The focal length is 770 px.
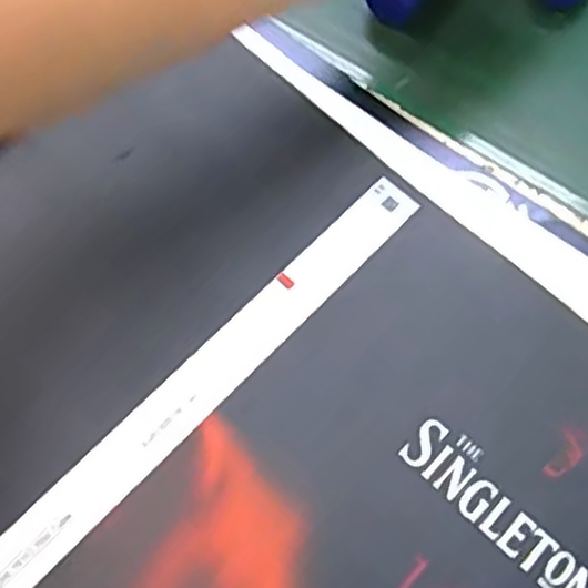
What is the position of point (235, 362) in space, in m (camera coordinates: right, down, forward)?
(-0.025, 0.029, 0.334)

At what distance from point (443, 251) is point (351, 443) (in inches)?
3.87

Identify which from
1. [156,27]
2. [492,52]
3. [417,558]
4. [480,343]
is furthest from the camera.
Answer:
[492,52]

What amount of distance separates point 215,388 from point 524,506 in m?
0.14

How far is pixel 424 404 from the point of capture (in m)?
0.33

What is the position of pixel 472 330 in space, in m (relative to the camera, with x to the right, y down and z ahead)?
(0.079, 0.016, 0.336)

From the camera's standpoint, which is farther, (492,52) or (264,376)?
(492,52)

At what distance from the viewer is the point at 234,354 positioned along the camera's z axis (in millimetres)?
335

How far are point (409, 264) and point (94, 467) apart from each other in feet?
0.53

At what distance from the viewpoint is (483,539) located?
0.30 m

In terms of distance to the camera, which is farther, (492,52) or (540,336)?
(492,52)

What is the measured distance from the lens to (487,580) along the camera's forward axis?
0.30m

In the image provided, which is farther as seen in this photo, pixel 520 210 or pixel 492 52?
pixel 492 52

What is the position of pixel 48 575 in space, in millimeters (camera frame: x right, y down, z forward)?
(-95, 109, 304)

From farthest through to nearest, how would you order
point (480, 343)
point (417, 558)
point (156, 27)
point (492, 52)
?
point (492, 52) → point (480, 343) → point (417, 558) → point (156, 27)

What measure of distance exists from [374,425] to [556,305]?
9.8 cm

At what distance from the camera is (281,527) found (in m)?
0.31

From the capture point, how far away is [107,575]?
0.996ft

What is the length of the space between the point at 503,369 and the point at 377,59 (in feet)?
0.61

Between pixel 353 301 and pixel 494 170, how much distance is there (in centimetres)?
9.9

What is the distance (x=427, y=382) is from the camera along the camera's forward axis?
32.9cm

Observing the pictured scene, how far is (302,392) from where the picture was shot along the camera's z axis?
329mm

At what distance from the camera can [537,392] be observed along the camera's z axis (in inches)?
12.75
